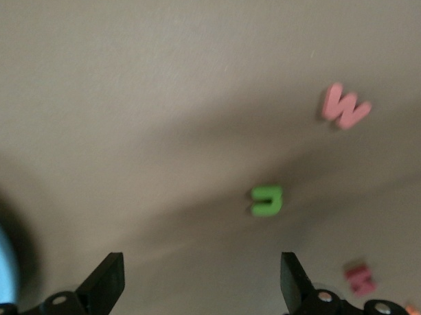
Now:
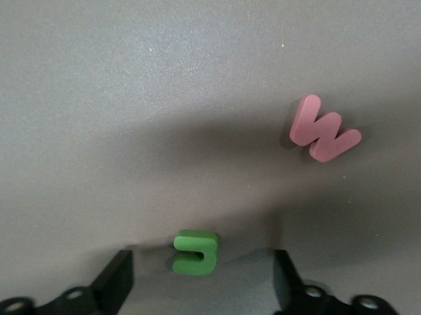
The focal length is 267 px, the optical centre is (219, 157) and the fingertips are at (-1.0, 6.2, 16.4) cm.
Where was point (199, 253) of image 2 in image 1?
[269, 200]
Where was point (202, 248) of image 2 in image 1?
[271, 196]
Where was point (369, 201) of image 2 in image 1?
[380, 151]
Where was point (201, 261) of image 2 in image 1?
[271, 205]
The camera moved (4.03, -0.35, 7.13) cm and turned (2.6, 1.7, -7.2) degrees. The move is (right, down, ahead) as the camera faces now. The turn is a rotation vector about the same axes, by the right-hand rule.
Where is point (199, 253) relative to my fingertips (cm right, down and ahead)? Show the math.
Match in image 1: (269, 200)
Lens distortion: small
With the camera's turn undone = (269, 200) rotated by (-2.6, -1.7, 7.2) degrees = (255, 218)
Disparity in x = 255 - 199 = 56 px
Pixels from centre = 255 - 219 = 36 px
Depth = (focal length * move right - pixels from centre * move ahead) / disparity = (267 * 4.03 - 36 * 7.13) / 56 = (1076.01 - 256.68) / 56 = 819.33 / 56 = 14.6 cm
Right of the camera = (x - centre x) * depth / focal length = (199 - 219) * 14.6 / 267 = -1.1 cm
Down from the camera = (y - centre y) * depth / focal length = (253 - 157) * 14.6 / 267 = 5.2 cm
From the fingertips = (right, down, depth) - fingertips = (-1.1, 5.2, 14.6) - (-1.0, 6.2, 16.4) = (-0.1, -1.0, -1.8) cm
Between the fingers? maybe
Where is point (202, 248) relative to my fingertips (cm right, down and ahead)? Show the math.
Match in image 1: (271, 196)
Lens distortion: small
With the camera's turn undone = (271, 196) rotated by (-2.6, -1.7, 7.2) degrees = (257, 214)
Disparity in x = 257 - 202 = 55 px
Pixels from centre = 257 - 219 = 38 px
Depth = (focal length * move right - pixels from centre * move ahead) / disparity = (267 * 4.03 - 38 * 7.13) / 55 = (1076.01 - 270.94) / 55 = 805.07 / 55 = 14.6 cm
Right of the camera = (x - centre x) * depth / focal length = (202 - 219) * 14.6 / 267 = -0.9 cm
Down from the camera = (y - centre y) * depth / focal length = (248 - 157) * 14.6 / 267 = 5.0 cm
From the fingertips = (right, down, depth) - fingertips = (-0.9, 5.0, 14.6) - (-1.0, 6.2, 16.4) = (0.1, -1.2, -1.8) cm
Between the fingers? maybe
